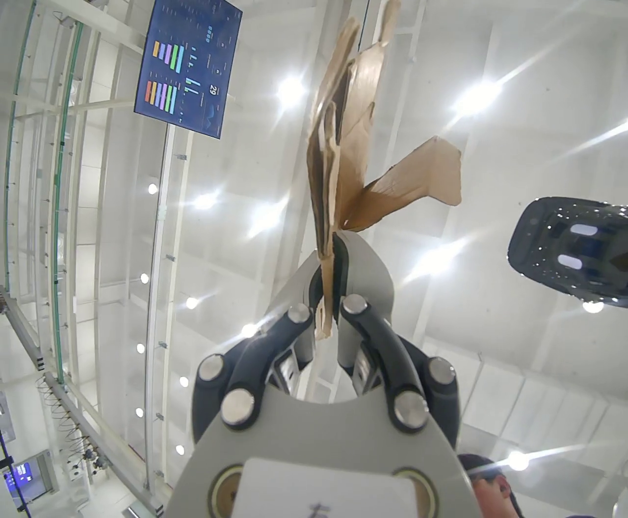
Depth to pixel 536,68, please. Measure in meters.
2.48
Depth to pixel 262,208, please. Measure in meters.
4.07
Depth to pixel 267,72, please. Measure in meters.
3.83
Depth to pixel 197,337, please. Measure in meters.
4.56
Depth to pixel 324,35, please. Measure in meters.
3.18
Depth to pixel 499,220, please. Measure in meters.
2.69
